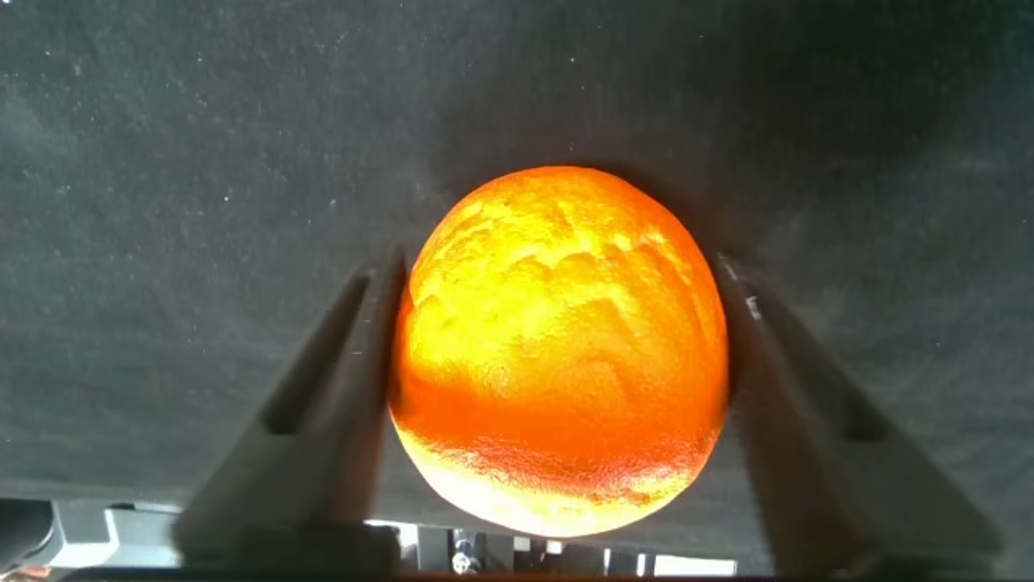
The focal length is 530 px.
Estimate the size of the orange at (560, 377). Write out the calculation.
True size ≈ 7.2 cm
Opposite edges: (549, 536), (575, 168)
Size in the image = sqrt((575 - 549)^2 + (536 - 168)^2) = 369 px
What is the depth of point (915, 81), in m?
0.104
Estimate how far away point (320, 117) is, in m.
0.120
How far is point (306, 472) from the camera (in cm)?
7.3
